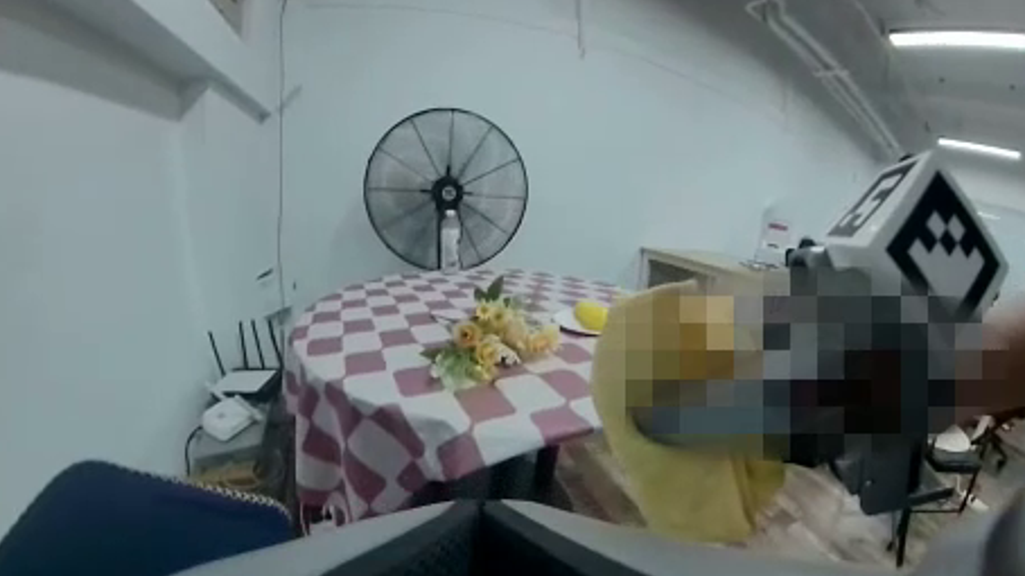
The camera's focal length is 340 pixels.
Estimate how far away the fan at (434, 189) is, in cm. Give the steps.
Actual size ≈ 81.5 cm
Endpoints: (364, 189), (527, 189)
Size in the image = 527 - 364 = 163 px
Distance = focal length * actual size / size in the image = 340 * 81.5 / 163 = 170.0 cm
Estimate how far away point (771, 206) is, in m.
2.842
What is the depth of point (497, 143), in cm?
156.5
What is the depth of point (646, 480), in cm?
17.1
